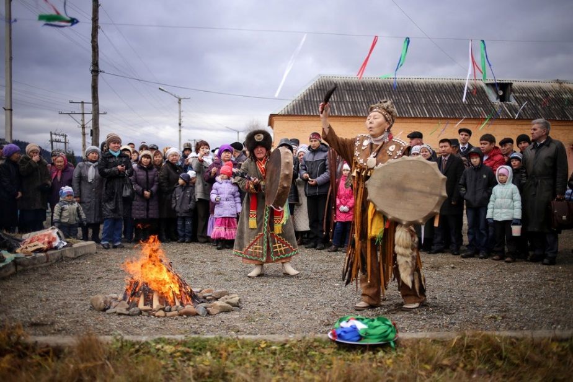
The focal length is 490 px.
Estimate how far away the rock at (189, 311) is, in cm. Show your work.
Opposite edges: (178, 311), (196, 311)
Physical span ≈ 18.2 cm
Span in pixels = 196 - 178 = 18 px
Distance from the camera = focal length · physical span / span in pixels = 490 · 18.2 / 18 = 495.4 cm
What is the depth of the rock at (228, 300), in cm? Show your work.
Opposite edges: (219, 298), (239, 306)
Physical span ≈ 23.0 cm
Span in pixels = √((239 - 219)² + (306 - 298)²) = 22 px
Distance from the camera = focal length · physical span / span in pixels = 490 · 23.0 / 22 = 512.3 cm
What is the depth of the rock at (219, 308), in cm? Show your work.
Opposite edges: (207, 311), (232, 306)
Physical span ≈ 25.9 cm
Span in pixels = √((232 - 207)² + (311 - 306)²) = 25 px
Distance from the camera = focal length · physical span / span in pixels = 490 · 25.9 / 25 = 507.6 cm
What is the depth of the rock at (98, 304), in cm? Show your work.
Opposite edges: (89, 302), (110, 302)
Physical span ≈ 20.9 cm
Span in pixels = 110 - 89 = 21 px
Distance from the camera = focal length · physical span / span in pixels = 490 · 20.9 / 21 = 487.7 cm
